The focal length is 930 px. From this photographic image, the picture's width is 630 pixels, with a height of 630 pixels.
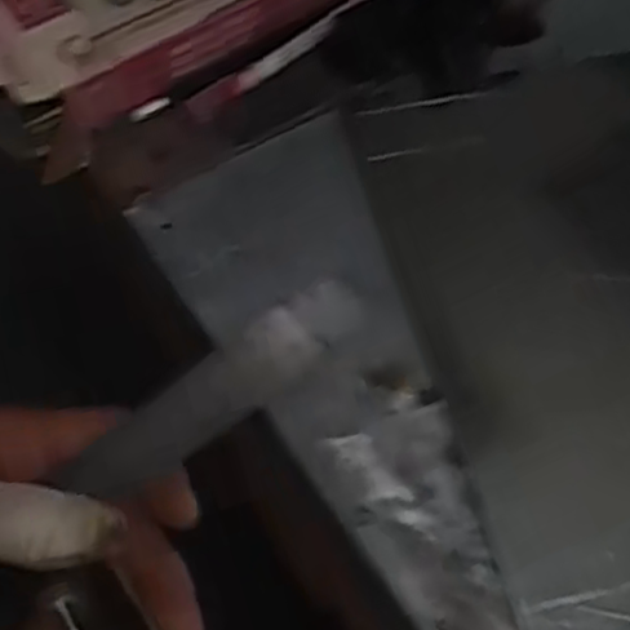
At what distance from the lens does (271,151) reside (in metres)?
0.480

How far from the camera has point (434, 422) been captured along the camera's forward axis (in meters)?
0.391

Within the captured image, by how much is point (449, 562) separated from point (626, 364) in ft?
0.429

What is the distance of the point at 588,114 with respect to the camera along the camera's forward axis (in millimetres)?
468

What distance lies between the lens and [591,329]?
42.9cm

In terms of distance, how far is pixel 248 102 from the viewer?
500 millimetres

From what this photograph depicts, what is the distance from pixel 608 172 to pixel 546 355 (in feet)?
0.329

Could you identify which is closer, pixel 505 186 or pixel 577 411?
pixel 577 411

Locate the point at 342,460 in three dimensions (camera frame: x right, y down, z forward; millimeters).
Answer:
(11, 58, 380)

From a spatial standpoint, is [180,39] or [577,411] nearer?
[577,411]

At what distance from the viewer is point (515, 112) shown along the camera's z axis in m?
0.476

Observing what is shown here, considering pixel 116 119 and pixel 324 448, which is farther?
pixel 116 119

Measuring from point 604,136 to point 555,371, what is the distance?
4.94 inches

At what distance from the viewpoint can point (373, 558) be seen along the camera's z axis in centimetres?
35.9

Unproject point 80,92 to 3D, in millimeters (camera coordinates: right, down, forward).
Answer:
(-118, -113, 463)

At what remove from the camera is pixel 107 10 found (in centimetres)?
48.9

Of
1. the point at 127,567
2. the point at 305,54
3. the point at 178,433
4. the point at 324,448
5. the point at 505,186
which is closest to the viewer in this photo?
the point at 127,567

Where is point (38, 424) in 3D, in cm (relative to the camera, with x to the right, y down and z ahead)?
(-9.2, 3.6, 31.1)

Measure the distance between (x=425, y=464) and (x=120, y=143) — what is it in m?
0.246

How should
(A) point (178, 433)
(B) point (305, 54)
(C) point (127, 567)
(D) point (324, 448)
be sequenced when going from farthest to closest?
(B) point (305, 54)
(D) point (324, 448)
(A) point (178, 433)
(C) point (127, 567)

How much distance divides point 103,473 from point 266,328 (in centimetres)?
7.2

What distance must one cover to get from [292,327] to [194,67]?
0.231 metres

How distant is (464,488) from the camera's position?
0.374m
